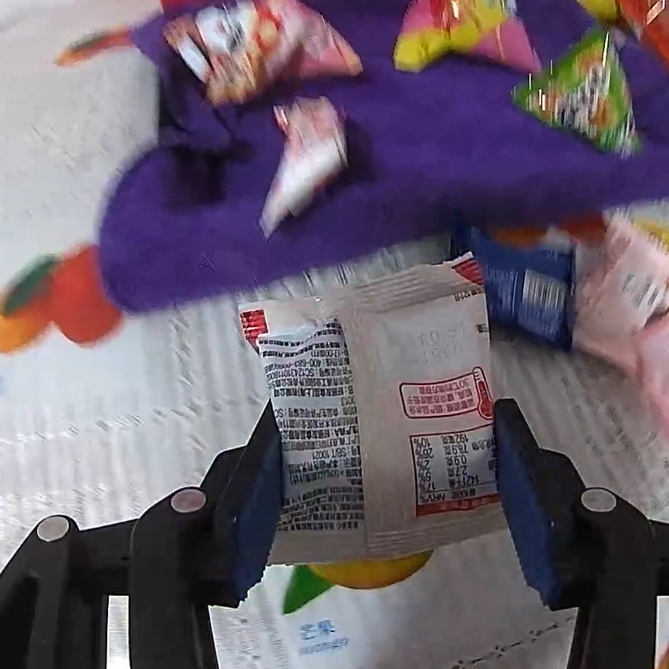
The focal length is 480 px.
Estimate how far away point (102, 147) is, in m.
0.225
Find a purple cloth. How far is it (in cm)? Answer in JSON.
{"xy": [440, 141], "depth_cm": 25.4}
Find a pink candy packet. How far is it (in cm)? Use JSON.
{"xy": [461, 8], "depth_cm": 26.7}
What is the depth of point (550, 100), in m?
0.269
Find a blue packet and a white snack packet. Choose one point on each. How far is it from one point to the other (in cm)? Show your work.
Blue packet: pixel (530, 284), depth ≈ 19.8 cm
White snack packet: pixel (380, 385), depth ≈ 11.0 cm
Gap in the image plane ≈ 6.6 cm
Depth gap = 19.8 − 11.0 = 8.8 cm
Distance = √(gap in the image plane² + depth gap²) = √(6.6² + 8.8²) = 11.0 cm
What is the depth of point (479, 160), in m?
0.250
